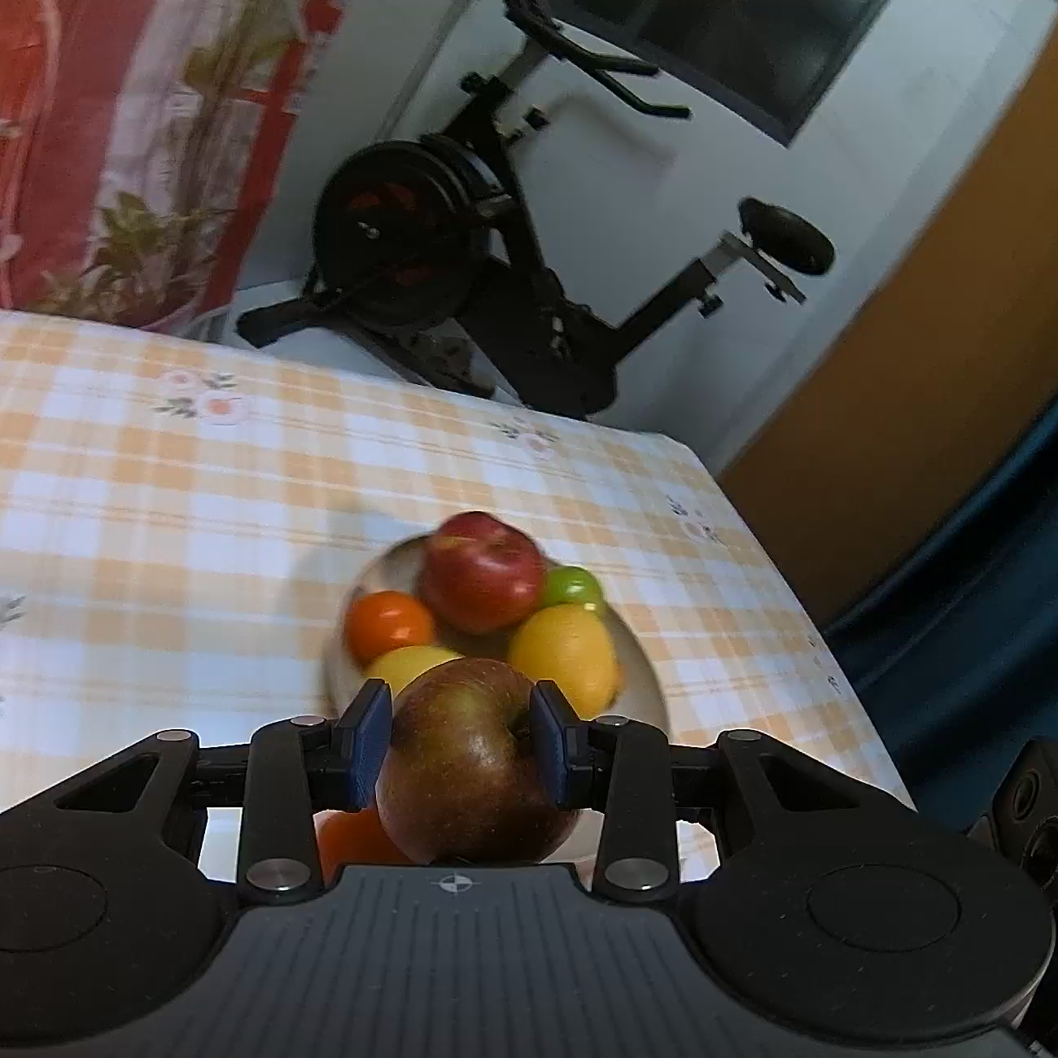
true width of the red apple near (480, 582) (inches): 2.4
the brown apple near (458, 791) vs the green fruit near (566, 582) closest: brown apple
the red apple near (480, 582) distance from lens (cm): 29.5
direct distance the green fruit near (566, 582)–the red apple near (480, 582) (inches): 2.5
